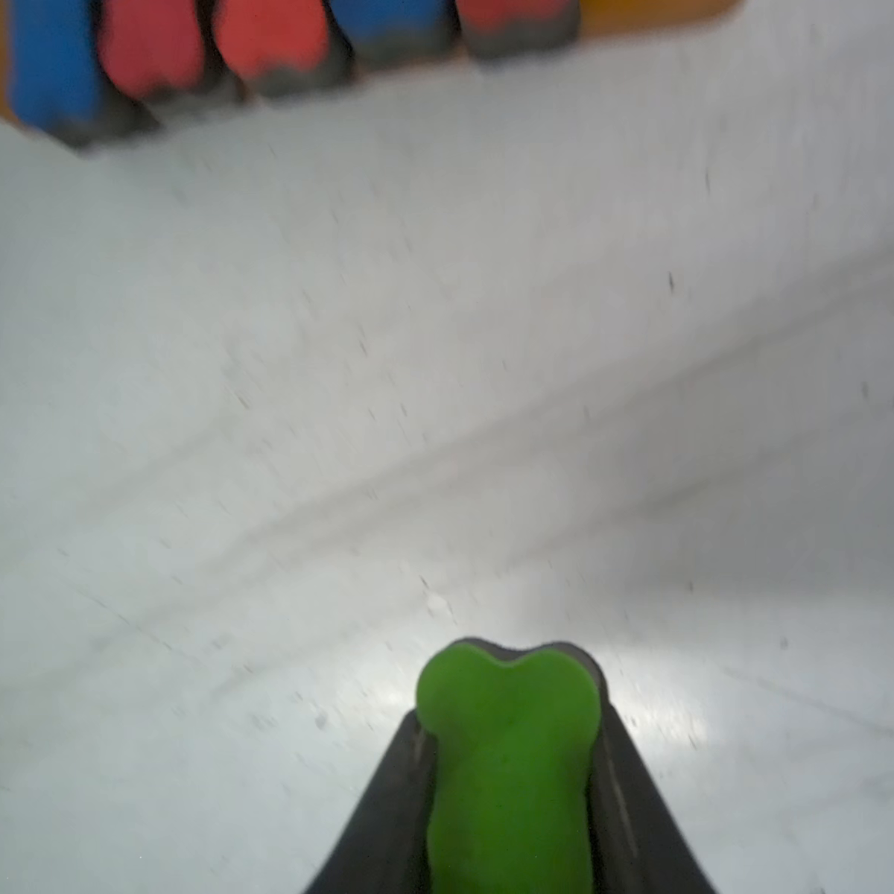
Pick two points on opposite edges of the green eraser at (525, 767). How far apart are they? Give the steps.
Real size ≈ 2.4 cm
Edge pixels: (436, 767), (589, 767)
Size in the image = 589 - 436 = 153 px
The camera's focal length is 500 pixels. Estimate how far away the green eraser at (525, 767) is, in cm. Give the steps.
Distance = focal length * real size / size in the image = 500 * 2.4 / 153 = 7.8 cm
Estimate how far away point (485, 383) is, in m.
0.176
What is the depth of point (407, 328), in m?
0.181
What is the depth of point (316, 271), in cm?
18.8
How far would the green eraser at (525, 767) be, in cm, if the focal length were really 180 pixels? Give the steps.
Distance = focal length * real size / size in the image = 180 * 2.4 / 153 = 2.8 cm
